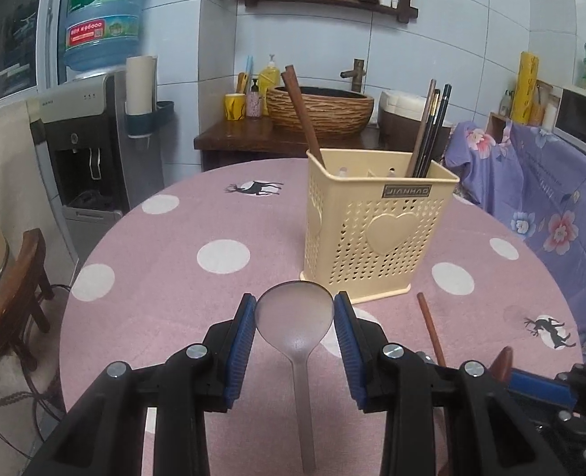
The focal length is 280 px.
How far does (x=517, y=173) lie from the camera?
2.491 ft

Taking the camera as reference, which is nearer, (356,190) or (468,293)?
(356,190)

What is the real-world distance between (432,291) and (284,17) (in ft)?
3.90

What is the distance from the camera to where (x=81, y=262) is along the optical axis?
2.774ft

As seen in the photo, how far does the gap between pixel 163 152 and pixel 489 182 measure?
114.8cm

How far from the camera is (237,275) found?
32.5 cm

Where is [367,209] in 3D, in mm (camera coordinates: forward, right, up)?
(223, 63, 24)

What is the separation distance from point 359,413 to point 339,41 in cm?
125.4

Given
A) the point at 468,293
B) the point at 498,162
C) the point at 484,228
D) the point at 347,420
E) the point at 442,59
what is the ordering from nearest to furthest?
the point at 347,420
the point at 468,293
the point at 484,228
the point at 498,162
the point at 442,59

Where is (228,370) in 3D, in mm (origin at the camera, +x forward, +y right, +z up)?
(73, -19, -40)

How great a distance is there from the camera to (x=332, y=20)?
892 mm

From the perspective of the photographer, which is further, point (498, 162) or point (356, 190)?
point (498, 162)

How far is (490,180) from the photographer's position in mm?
721

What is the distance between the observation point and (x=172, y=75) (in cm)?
72.8

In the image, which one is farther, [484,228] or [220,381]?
[484,228]

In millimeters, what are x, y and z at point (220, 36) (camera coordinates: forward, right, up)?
(805, -278, 760)

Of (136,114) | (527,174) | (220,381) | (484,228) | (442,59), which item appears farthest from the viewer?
(442,59)

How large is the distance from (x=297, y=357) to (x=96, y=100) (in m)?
0.76

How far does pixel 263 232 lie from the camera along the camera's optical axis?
15.80 inches

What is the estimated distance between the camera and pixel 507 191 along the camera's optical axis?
2.499 feet

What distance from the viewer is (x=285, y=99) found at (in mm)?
772

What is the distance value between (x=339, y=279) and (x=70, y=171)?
2.963ft

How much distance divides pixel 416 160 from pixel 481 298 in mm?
213
